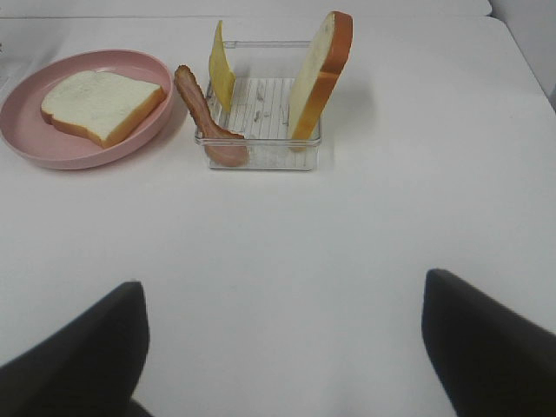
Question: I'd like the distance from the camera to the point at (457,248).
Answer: 40.7 cm.

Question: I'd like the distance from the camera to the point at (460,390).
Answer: 10.1 cm.

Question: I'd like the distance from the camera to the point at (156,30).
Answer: 67.3 cm.

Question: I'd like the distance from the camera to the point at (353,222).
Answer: 43.0 cm.

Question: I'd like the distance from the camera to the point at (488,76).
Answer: 57.1 cm.

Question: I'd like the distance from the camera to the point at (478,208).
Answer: 43.6 cm.

